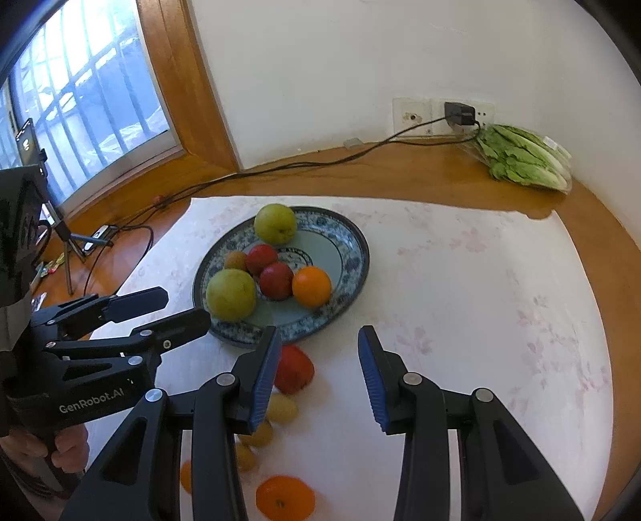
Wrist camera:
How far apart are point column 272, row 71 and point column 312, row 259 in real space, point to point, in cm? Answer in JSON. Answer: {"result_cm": 36.9}
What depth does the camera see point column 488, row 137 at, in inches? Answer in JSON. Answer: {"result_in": 12.7}
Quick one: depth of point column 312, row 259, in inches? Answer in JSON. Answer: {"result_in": 9.7}
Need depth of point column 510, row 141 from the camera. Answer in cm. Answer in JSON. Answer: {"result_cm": 30.0}
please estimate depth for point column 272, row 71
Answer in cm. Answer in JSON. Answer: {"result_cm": 33.6}
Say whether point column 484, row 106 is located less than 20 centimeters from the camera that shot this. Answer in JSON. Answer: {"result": false}
